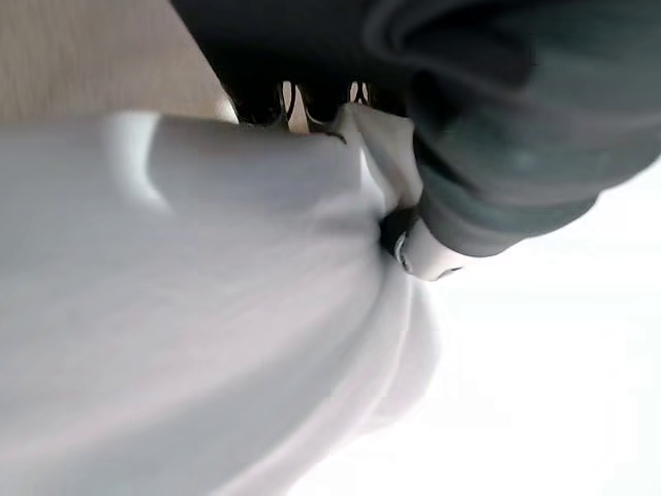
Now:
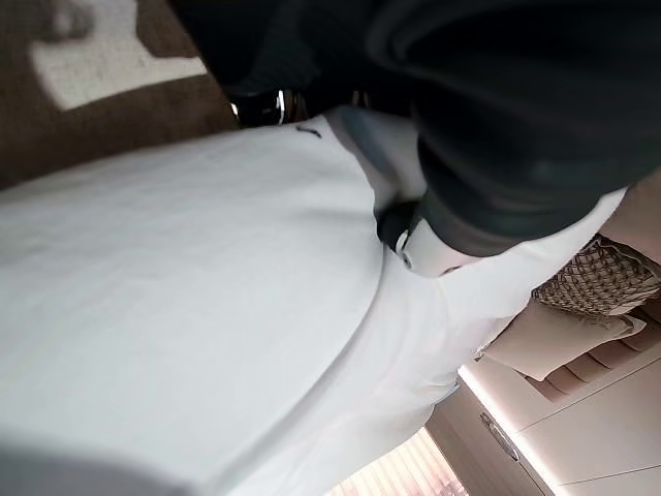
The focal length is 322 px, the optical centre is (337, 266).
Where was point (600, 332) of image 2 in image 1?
out of view
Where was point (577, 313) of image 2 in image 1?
out of view
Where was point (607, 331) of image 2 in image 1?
out of view
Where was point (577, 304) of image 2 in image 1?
out of view
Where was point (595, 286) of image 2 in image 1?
out of view
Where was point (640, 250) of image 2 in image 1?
out of view
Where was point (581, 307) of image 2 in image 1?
out of view
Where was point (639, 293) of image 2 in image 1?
out of view
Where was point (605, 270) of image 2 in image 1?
out of view
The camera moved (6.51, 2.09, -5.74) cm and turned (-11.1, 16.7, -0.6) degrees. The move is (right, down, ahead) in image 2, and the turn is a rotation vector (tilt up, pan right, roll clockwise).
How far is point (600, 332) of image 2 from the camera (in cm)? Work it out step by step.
In image 1: out of view, so can't triangulate
Depth ≈ 110.7 cm
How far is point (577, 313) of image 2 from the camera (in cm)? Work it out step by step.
In image 1: out of view, so can't triangulate
Depth ≈ 117.5 cm
